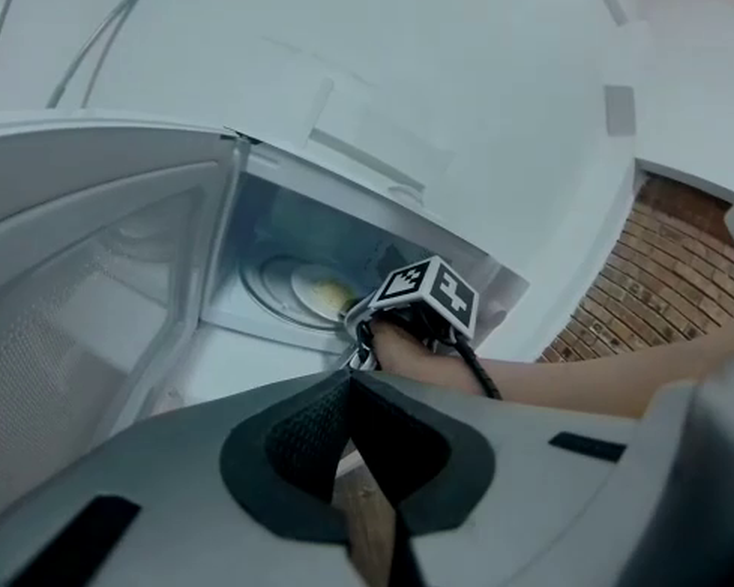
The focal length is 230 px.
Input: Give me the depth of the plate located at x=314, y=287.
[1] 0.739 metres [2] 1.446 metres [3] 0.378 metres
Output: [3]
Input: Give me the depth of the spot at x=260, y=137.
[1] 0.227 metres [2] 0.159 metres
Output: [2]
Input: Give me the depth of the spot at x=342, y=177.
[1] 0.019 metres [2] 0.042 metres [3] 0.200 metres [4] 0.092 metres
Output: [3]
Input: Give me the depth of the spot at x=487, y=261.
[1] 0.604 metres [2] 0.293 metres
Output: [2]
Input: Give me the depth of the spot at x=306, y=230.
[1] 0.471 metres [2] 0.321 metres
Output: [1]
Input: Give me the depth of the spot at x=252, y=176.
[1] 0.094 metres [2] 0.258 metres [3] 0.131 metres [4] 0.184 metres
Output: [4]
